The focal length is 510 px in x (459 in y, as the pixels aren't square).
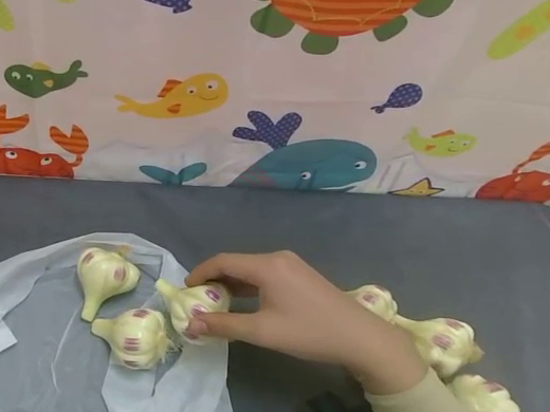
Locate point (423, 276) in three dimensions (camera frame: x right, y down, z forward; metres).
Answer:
(0.161, 0.088, 0.634)

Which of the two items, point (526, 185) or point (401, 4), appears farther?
point (526, 185)

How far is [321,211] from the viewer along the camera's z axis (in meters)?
0.665

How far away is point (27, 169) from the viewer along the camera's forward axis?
1.864ft

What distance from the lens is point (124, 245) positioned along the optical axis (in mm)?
514

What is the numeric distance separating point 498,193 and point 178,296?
0.479 meters

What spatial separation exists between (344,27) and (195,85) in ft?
0.484

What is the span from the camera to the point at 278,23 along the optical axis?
468 mm

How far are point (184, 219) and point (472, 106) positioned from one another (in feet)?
1.100

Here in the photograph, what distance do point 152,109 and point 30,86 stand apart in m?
0.127

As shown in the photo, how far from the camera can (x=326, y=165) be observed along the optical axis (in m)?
0.651

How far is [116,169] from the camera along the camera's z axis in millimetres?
588

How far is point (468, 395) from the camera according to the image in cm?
50.1

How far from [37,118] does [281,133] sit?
0.271 metres

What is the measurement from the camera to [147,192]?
1.994ft

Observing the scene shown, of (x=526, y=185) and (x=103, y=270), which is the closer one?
(x=103, y=270)

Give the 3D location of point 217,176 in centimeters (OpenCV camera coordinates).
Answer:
(-7.0, -4.0, 63.1)

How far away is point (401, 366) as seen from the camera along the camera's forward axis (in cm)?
38.8

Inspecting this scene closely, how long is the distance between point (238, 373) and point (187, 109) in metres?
0.298

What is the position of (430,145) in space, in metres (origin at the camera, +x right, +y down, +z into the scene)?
(0.172, -0.078, 0.646)
